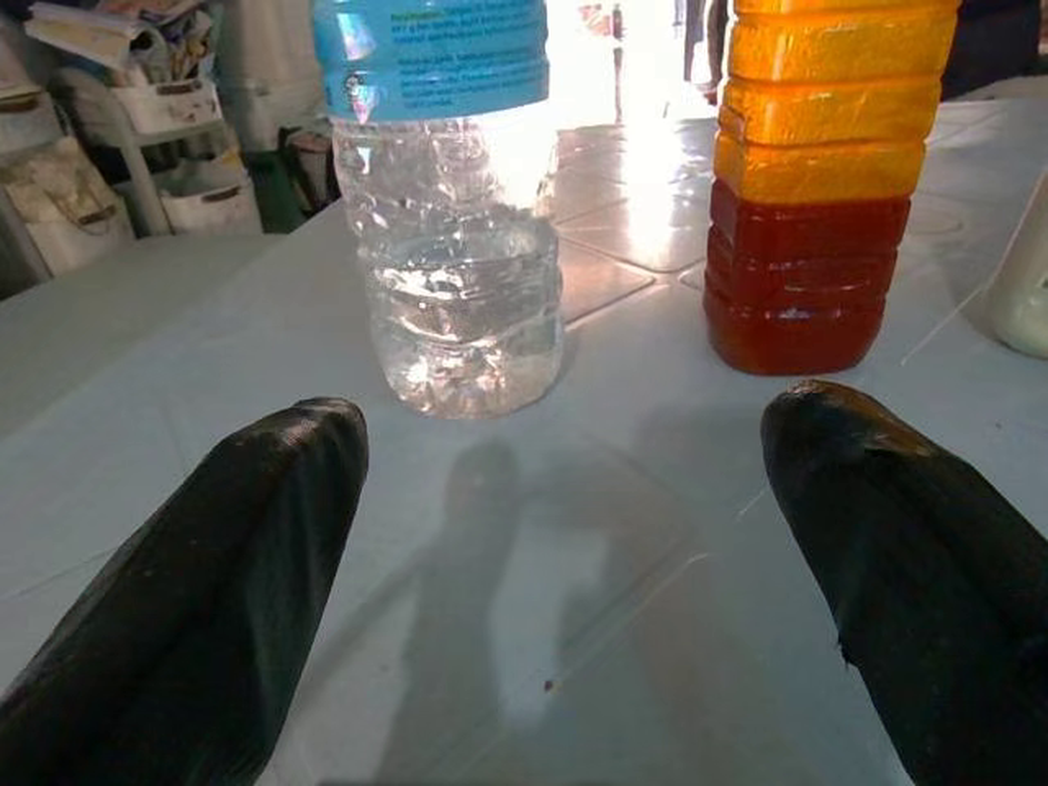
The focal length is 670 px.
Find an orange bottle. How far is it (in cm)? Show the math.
Pixel: (831, 90)
Edges: (714, 167), (910, 194)
Apparent span = √((910 − 714)² + (194 − 167)²) = 198 px
True span ≈ 5.9 cm
Distance from the camera = focal length × true span ÷ apparent span = 670 × 5.9 ÷ 198 = 20.0 cm
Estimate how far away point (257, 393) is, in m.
0.256
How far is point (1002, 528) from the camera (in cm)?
6.4
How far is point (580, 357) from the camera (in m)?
0.260
